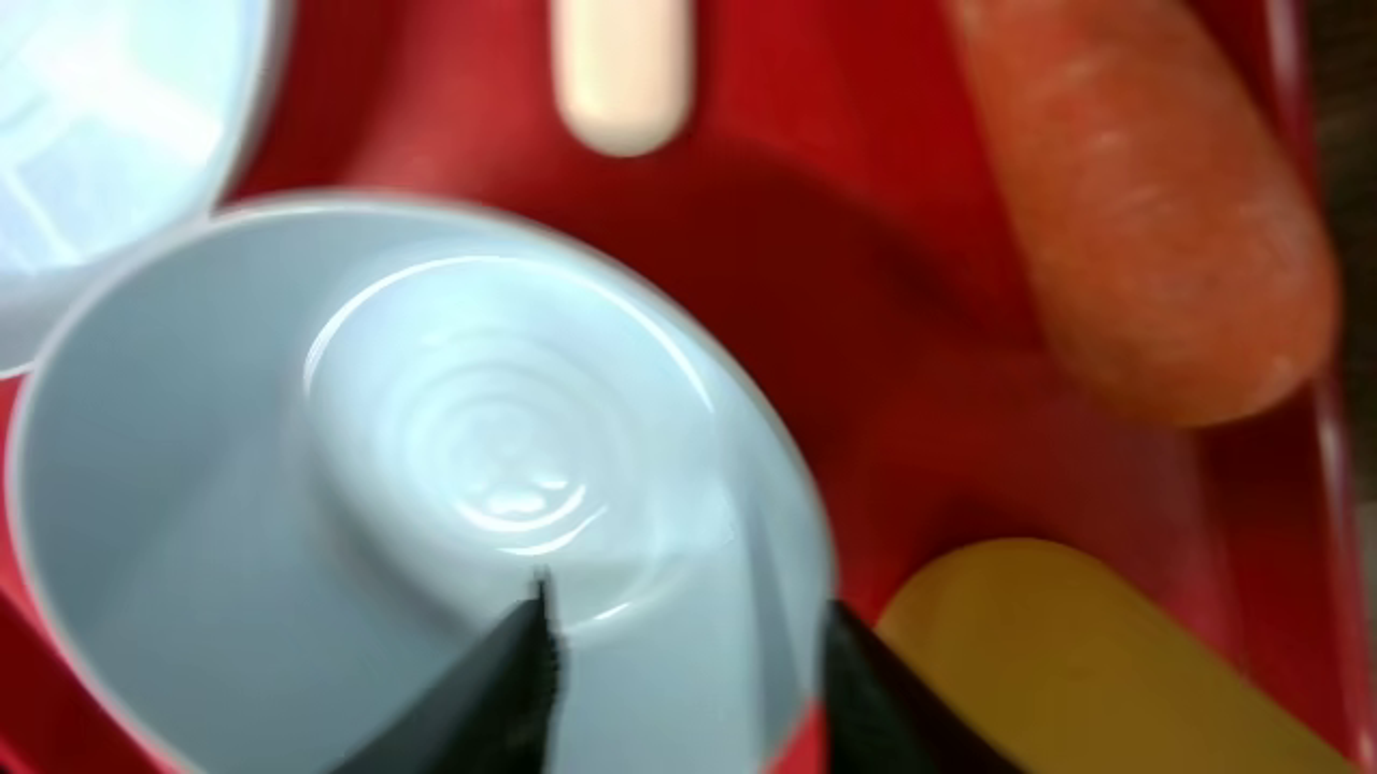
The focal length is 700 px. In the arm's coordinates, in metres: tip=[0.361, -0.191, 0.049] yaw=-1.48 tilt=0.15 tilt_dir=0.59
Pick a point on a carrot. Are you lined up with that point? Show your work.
Carrot: at (1165, 216)
Spot straight below the gripper: (703, 473)
Gap right in the image ≈ 0.065 m
Gap up in the image ≈ 0.054 m
Image right, in the arm's axes = (cos(yaw), sin(yaw)) = (cos(-1.48), sin(-1.48)) = (0.091, -0.996)
Image up, in the arm's axes = (-sin(yaw), cos(yaw)) = (0.996, 0.091)
Move = gap right × image right + gap up × image up = 0.065 × (0.091, -0.996) + 0.054 × (0.996, 0.091) = (0.060, -0.060) m
Target = tip + move = (0.361, -0.191) + (0.060, -0.060) = (0.421, -0.251) m
Length of the move = √(0.060² + (-0.060)²) = 0.085 m
Lined up (within 0.02 m)? 0.085 ≥ 0.02, so no
